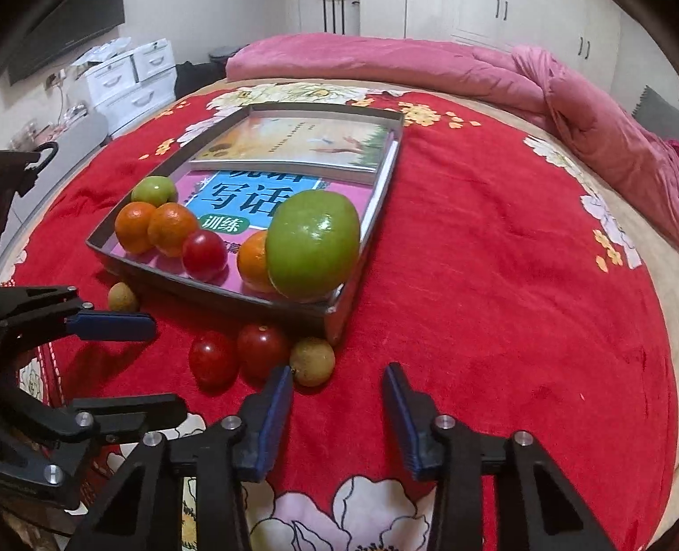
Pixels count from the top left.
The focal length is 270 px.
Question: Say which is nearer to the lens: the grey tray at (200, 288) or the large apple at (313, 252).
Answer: The large apple.

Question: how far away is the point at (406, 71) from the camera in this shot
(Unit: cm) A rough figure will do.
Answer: Its depth is about 51 cm.

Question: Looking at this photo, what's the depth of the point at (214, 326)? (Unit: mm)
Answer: 147 mm, roughly.

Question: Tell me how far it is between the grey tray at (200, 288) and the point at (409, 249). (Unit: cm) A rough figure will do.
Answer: It's about 13 cm.

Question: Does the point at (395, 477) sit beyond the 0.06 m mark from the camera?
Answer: yes

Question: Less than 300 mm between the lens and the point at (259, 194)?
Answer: yes

